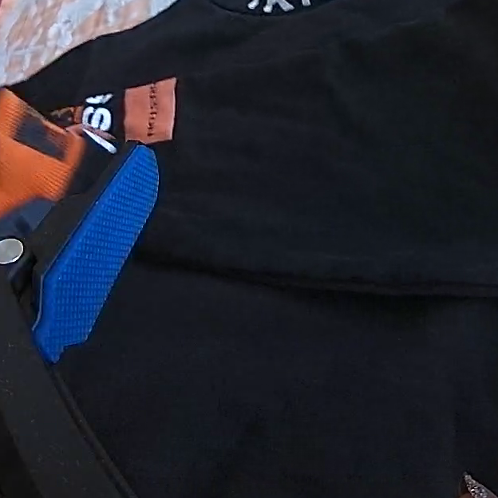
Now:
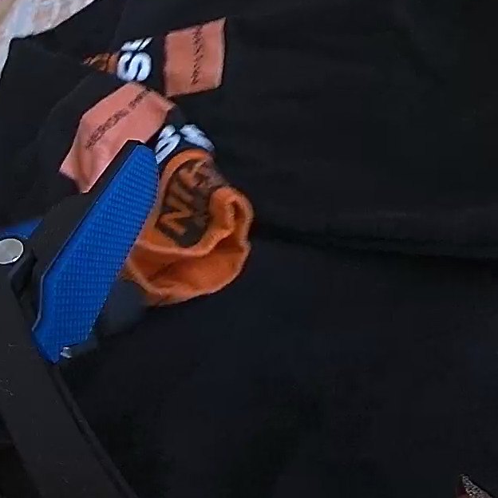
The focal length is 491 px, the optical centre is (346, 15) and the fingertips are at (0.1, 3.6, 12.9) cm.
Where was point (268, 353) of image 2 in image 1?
[220, 379]
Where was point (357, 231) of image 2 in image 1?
[294, 271]
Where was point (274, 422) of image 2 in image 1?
[227, 441]
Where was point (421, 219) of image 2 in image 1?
[349, 261]
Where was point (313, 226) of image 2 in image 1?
[259, 266]
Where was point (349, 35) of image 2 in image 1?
[285, 93]
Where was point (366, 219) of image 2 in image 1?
[301, 261]
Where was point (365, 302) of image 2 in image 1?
[304, 335]
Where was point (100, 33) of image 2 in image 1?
[67, 86]
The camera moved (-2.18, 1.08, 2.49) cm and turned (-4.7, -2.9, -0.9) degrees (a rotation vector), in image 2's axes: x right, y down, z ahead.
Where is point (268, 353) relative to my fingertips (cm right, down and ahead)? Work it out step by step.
In image 1: (220, 379)
Lens distortion: too large to triangulate
Estimated depth ~ 16.2 cm
Right of the camera ~ -3.1 cm
Down from the camera ~ 13.6 cm
Offset = (right, down, depth) - fingertips = (-3.1, 13.6, 16.2) - (0.1, 3.6, 12.9) = (-3.2, 10.0, 3.3) cm
If I closed now, would that point be between the fingertips? no
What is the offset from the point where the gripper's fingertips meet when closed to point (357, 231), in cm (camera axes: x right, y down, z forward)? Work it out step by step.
In image 1: (294, 271)
Lens distortion: too large to triangulate
Estimated depth ~ 17.9 cm
Right of the camera ~ 0.5 cm
Down from the camera ~ 8.4 cm
Offset = (right, down, depth) - fingertips = (0.5, 8.4, 17.9) - (0.1, 3.6, 12.9) = (0.4, 4.8, 5.0) cm
If I closed now, would that point be between the fingertips? no
